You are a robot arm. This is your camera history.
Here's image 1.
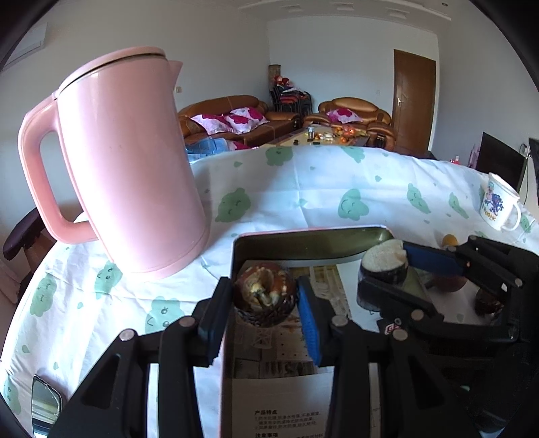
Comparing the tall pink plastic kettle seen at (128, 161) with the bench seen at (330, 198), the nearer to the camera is the tall pink plastic kettle.
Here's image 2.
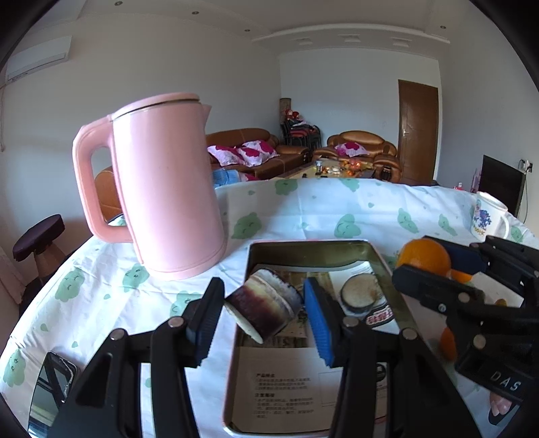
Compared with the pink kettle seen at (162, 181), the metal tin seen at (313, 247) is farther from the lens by 32 millimetres.
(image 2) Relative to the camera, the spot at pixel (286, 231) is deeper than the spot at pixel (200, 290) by 108 millimetres.
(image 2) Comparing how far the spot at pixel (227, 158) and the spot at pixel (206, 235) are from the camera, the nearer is the spot at pixel (206, 235).
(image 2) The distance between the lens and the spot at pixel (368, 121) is 3292 millimetres.
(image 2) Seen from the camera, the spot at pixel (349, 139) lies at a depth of 3325 millimetres.
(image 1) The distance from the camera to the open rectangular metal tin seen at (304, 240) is 187 millimetres.
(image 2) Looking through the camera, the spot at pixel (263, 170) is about 2372 millimetres away.
